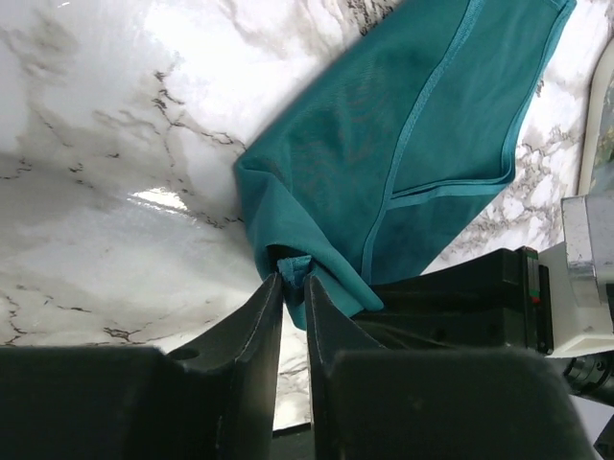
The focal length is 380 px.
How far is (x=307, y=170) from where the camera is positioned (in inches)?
8.07

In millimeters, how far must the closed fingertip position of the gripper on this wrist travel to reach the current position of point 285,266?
7

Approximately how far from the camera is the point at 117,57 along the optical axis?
0.129m

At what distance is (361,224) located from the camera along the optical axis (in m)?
0.257

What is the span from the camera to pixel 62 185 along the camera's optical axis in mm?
138

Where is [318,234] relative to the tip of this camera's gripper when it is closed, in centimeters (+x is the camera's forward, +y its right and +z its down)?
(2.0, 1.0, -1.9)

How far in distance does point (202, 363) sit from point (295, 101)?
14.7 centimetres

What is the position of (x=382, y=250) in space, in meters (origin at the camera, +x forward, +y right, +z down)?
(0.295, 0.057, 0.013)

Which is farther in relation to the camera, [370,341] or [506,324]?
[506,324]

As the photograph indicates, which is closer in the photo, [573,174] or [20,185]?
[20,185]

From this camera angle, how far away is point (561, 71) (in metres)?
0.345

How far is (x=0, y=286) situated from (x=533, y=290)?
0.245 meters

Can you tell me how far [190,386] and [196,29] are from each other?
13.9cm

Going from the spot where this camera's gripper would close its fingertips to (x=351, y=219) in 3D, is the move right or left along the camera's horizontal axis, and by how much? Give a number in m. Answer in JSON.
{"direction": "right", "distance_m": 0.034}

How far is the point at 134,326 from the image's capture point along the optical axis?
18.8 cm

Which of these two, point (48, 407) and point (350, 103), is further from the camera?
point (350, 103)

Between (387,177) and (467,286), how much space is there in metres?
0.084

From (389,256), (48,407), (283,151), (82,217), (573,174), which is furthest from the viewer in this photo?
(573,174)

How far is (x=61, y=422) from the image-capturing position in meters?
0.029

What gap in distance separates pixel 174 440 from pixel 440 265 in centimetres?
37.2

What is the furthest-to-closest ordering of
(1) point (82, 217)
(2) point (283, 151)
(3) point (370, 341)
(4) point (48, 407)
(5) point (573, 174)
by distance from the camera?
(5) point (573, 174) > (2) point (283, 151) > (1) point (82, 217) > (3) point (370, 341) > (4) point (48, 407)

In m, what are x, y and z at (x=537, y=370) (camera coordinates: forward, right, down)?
(0.032, 0.020, 0.012)

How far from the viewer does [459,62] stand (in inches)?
9.54

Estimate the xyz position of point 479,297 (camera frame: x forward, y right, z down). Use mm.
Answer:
(214, 97, 36)

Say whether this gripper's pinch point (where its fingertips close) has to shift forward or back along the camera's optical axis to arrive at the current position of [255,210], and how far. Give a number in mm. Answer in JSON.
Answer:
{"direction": "forward", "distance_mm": 25}

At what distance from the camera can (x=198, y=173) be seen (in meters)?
0.169

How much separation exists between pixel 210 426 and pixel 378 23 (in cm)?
19.7
